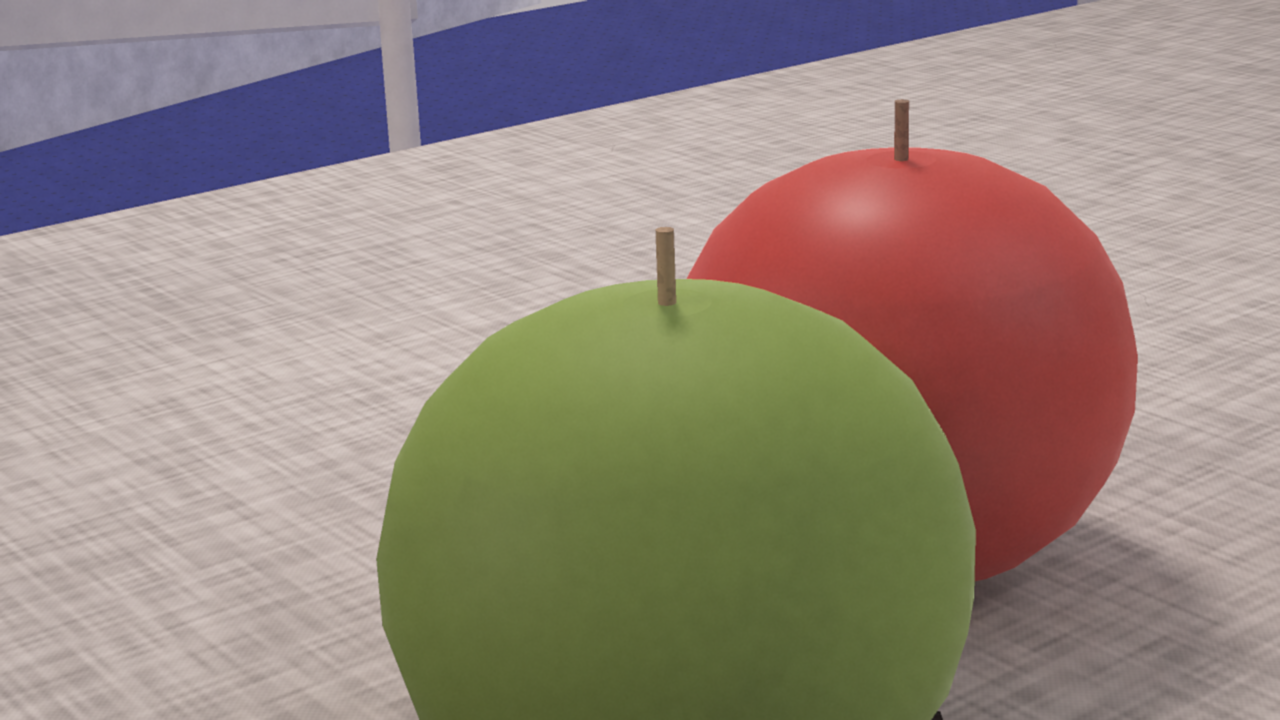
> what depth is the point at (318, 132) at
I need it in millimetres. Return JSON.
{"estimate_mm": 4345}
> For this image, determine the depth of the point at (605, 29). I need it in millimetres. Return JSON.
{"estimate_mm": 5301}
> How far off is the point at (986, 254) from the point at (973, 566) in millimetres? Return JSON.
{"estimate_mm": 66}
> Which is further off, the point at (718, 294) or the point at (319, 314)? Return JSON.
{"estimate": "point at (319, 314)"}
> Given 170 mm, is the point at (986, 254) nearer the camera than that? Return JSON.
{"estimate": false}
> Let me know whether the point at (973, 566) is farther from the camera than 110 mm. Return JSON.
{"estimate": true}
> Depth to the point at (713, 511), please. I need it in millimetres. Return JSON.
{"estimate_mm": 242}
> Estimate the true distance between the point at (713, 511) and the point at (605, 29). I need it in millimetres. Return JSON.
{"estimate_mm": 5137}
